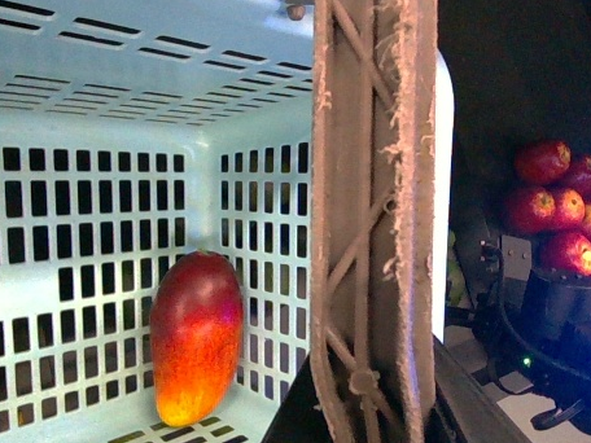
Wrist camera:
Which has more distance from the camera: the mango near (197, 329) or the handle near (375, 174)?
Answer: The mango.
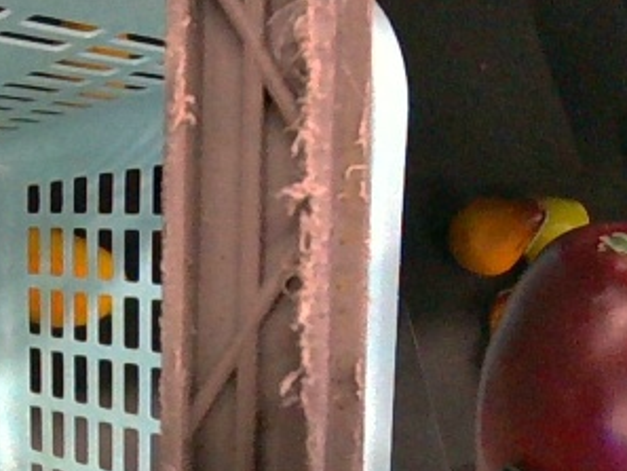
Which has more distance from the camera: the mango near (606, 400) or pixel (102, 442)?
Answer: Pixel (102, 442).
